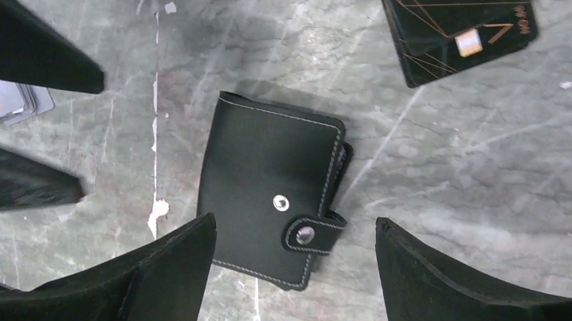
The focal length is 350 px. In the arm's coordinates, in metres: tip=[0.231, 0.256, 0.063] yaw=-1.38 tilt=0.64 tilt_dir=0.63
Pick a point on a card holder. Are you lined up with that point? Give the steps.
Card holder: at (278, 154)
Going straight down, the gripper lands at: (318, 194)
Error right in the image: about -0.022 m
Error up in the image: about 0.020 m
Image right, in the arm's axes = (cos(yaw), sin(yaw)) = (cos(-1.38), sin(-1.38)) = (0.190, -0.982)
Image up, in the arm's axes = (-sin(yaw), cos(yaw)) = (0.982, 0.190)
Move = error right * image right + error up * image up = -0.022 * (0.190, -0.982) + 0.020 * (0.982, 0.190) = (0.015, 0.025) m
Target = tip + move = (0.231, 0.256) + (0.015, 0.025) = (0.246, 0.281) m
Length of the move = sqrt(0.015^2 + 0.025^2) = 0.029 m
Lined up (within 0.02 m)? 0.029 >= 0.02, so no
